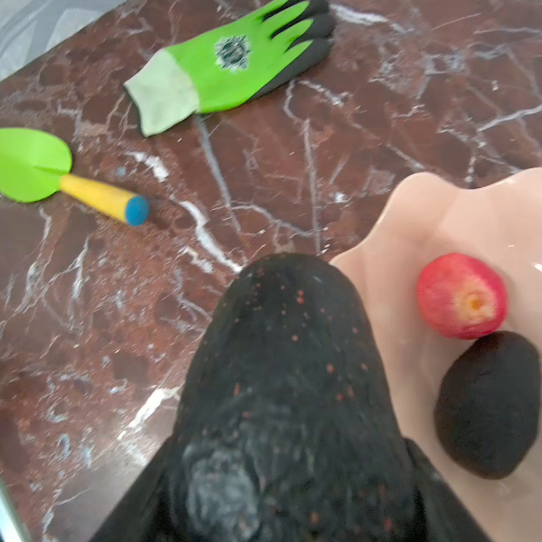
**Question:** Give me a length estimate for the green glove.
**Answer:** 22.9 cm

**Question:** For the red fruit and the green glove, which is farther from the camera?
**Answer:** the green glove

